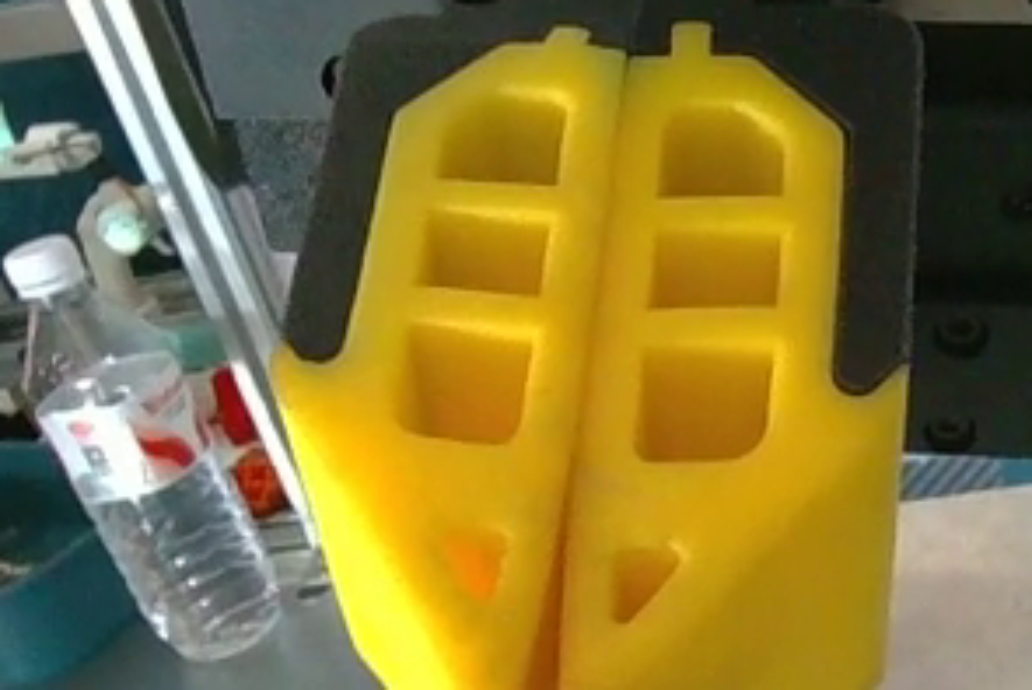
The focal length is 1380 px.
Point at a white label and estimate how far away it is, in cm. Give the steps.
Position in the image: (138, 450)
Opposite edges: (64, 463), (199, 423)
Size in the image = √((199 − 64)² + (463 − 423)²) = 141 px
Physical size ≈ 6.5 cm
Depth = focal length × physical size ÷ size in the image = 1380 × 6.5 ÷ 141 = 63.6 cm
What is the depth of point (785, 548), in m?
0.10
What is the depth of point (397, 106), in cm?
12.1
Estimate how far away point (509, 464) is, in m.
0.10
